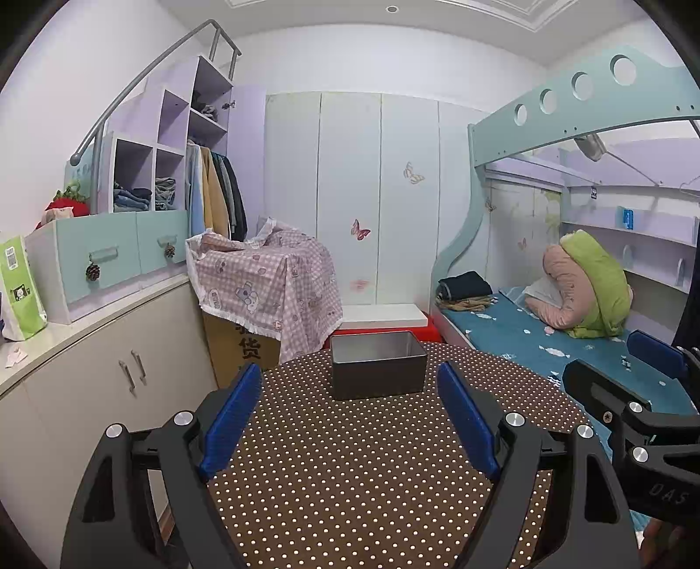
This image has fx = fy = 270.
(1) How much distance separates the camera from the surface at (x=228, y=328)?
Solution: 1.1 m
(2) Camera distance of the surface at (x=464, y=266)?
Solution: 1.8 m
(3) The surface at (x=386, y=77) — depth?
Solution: 1.4 m
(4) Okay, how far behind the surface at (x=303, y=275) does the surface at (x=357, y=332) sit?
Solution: 0.4 m
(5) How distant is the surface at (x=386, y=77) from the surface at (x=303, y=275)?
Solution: 1.5 m
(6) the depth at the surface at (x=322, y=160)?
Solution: 1.6 m
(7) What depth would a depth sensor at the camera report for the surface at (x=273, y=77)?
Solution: 1.4 m
